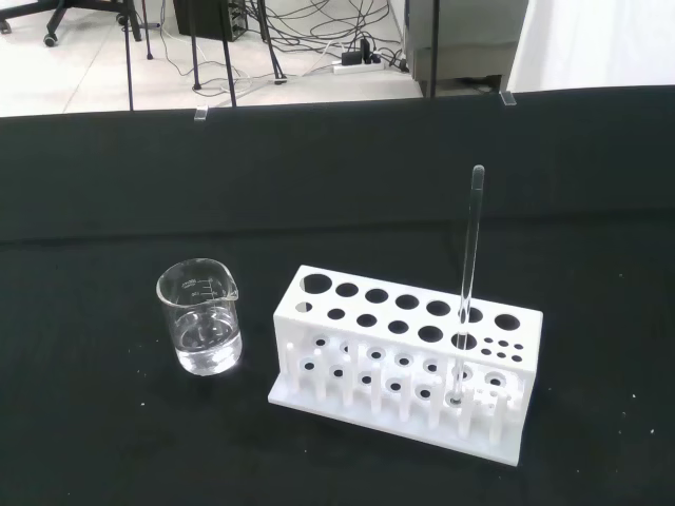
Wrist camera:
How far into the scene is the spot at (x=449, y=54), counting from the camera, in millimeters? The spot at (x=449, y=54) sits about 2523 millimeters away.
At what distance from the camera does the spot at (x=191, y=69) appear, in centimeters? The camera is 288.3 centimeters from the spot at (x=191, y=69).
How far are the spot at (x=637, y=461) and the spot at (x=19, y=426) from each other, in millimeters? About 546 millimeters, straight-line.
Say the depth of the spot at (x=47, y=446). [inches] Looks like 22.7 inches.
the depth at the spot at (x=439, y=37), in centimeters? About 249.0 centimeters.
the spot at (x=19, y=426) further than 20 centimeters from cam yes
